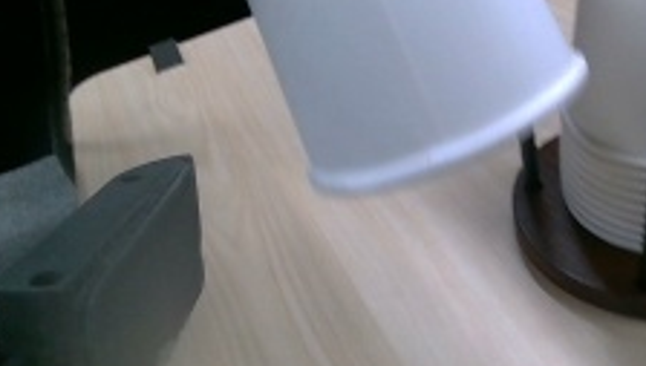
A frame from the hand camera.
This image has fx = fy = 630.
Pixel (393, 321) and pixel (284, 249): which one is nearer to the camera? Answer: pixel (393, 321)
Who is nearer to the camera, pixel (500, 341) or pixel (191, 355)? Answer: pixel (500, 341)
Which is closer: pixel (410, 33), pixel (506, 318)? Answer: pixel (410, 33)
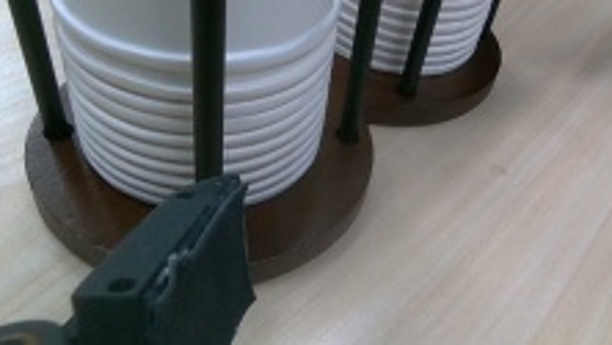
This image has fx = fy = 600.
Pixel (591, 183) and pixel (409, 280): which one is nearer to the camera? Answer: pixel (409, 280)
Who is nearer to the camera, pixel (108, 75) or pixel (583, 299)? Answer: pixel (108, 75)
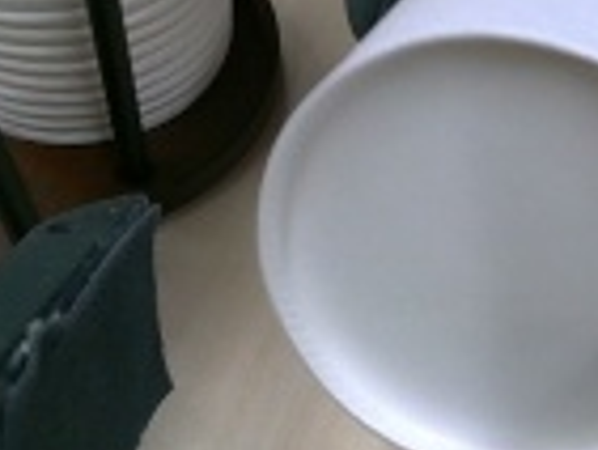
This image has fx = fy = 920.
Pixel (506, 409) and pixel (315, 53): which one is nearer to the camera? Answer: pixel (506, 409)
Who is nearer to the camera, pixel (129, 167) or pixel (74, 239)? Answer: pixel (74, 239)
